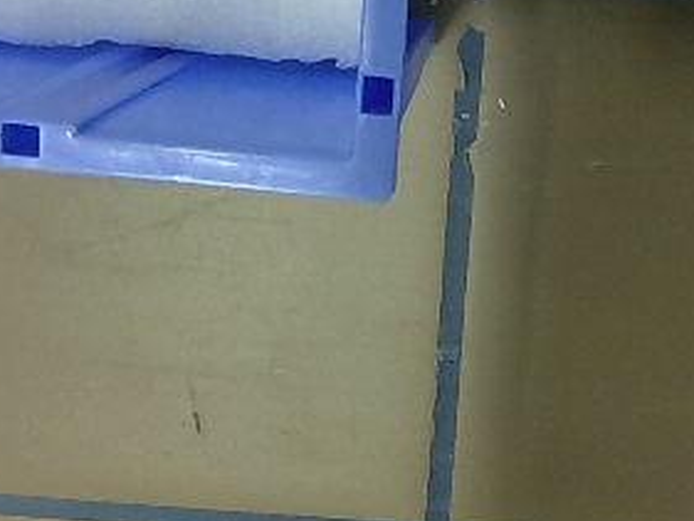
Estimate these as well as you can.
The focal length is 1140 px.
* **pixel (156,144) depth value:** 0.316 meters
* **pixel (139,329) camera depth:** 0.485 meters
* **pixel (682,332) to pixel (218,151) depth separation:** 0.141 meters
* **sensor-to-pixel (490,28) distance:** 0.426 meters
